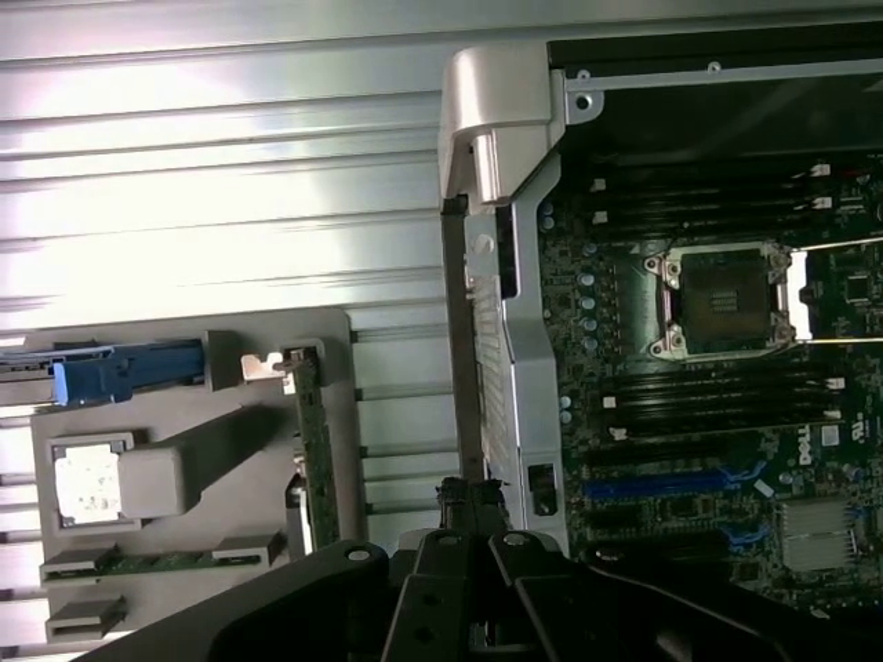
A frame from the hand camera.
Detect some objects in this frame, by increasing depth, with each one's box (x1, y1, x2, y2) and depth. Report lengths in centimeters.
1. gray plastic block: [46, 596, 127, 643], 34.0 cm
2. gray plastic block: [201, 330, 243, 392], 34.1 cm
3. gray plastic block: [40, 543, 119, 582], 34.2 cm
4. gray plastic block: [212, 532, 284, 568], 34.7 cm
5. silver CPU chip: [50, 433, 141, 534], 34.8 cm
6. green computer motherboard: [537, 153, 883, 614], 35.3 cm

